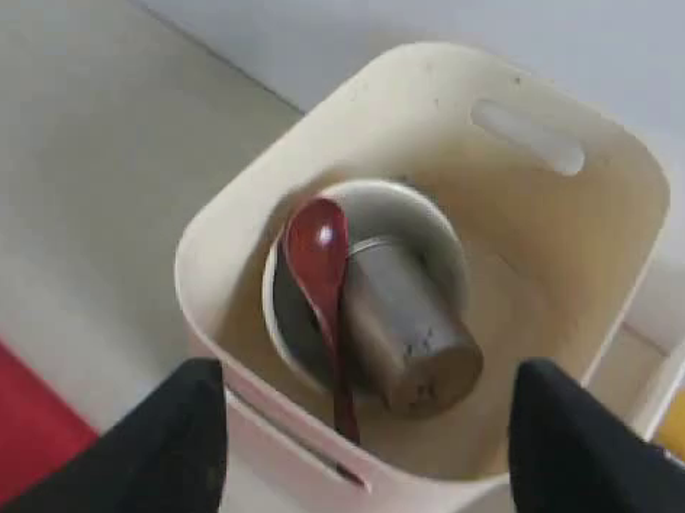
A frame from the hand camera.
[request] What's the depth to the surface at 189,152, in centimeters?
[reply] It's 53 cm away.
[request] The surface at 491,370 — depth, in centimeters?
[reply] Somewhere near 45 cm.
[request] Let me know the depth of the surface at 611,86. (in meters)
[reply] Maybe 0.38 m.
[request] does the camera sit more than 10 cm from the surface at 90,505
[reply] No.
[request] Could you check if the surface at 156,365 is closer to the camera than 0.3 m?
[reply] No.
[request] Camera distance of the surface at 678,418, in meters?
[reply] Its depth is about 0.40 m.
